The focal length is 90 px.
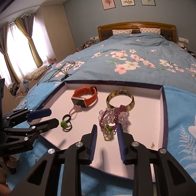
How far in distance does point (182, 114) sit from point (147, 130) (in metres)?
0.09

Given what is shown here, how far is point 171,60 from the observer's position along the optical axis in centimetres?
54.5

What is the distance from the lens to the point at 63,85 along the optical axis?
30.4 centimetres

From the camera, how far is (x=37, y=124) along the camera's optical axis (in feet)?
0.42

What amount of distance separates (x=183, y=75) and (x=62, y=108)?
1.968 ft

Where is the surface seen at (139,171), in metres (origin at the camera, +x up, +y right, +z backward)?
(-0.048, 0.026, -0.041)

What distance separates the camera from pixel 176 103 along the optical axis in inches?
5.86

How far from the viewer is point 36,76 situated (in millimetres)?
1747

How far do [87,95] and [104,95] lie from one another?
0.05 meters

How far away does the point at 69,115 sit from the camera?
20.6 centimetres

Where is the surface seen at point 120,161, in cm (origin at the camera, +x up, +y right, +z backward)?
(-9.3, 3.2, -11.0)

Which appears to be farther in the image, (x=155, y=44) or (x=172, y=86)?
(x=155, y=44)

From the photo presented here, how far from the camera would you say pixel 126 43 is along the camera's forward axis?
38.54 inches

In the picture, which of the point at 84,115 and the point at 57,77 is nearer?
the point at 84,115

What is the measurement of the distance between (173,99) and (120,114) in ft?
0.45

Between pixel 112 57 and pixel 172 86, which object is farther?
pixel 112 57

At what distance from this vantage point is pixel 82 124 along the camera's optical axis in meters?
0.18
